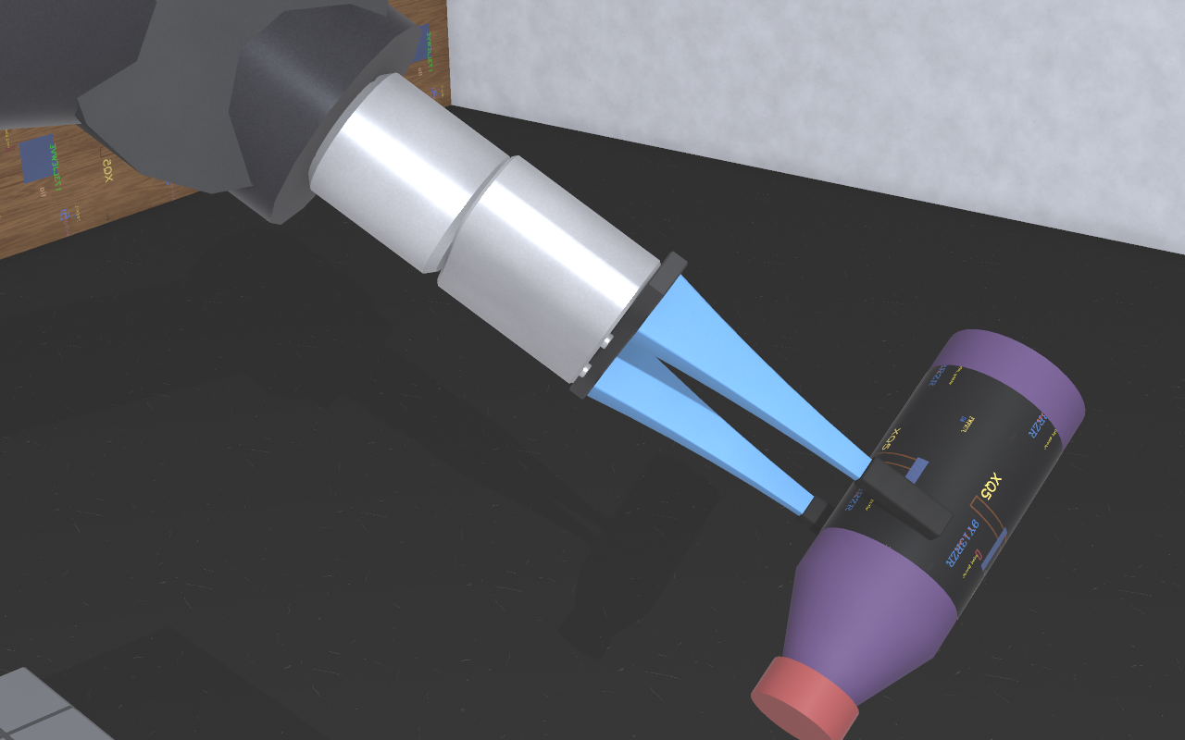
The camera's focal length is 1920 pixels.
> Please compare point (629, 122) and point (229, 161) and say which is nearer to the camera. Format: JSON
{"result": "point (229, 161)"}
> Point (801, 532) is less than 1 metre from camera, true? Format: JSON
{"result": false}
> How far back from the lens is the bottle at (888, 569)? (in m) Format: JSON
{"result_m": 0.57}
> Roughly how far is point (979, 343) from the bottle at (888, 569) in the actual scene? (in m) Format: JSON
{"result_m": 0.08}
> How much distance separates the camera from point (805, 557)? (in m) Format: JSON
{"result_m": 0.59}
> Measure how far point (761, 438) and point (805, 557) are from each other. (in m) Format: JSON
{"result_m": 2.10}
